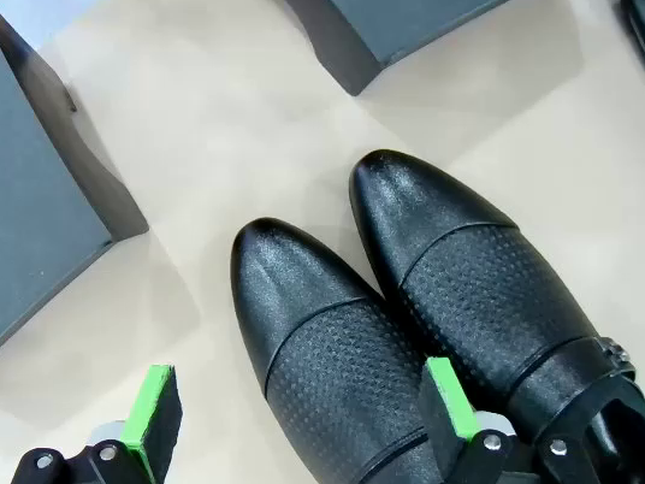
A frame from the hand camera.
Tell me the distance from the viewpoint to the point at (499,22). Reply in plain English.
From the lens, the point at (499,22) is about 27.6 centimeters away.

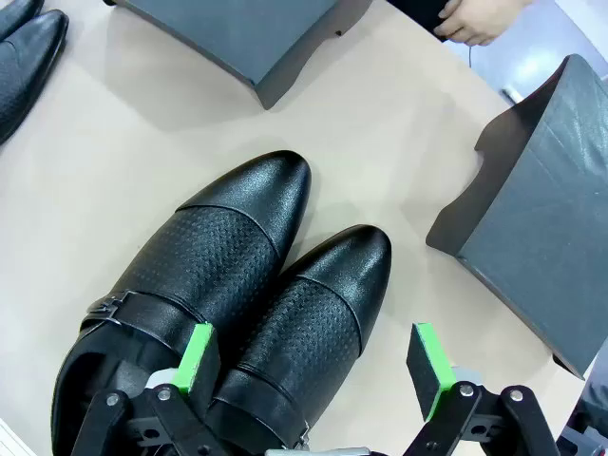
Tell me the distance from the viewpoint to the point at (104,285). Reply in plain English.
From the lens, the point at (104,285) is about 23.6 centimeters away.

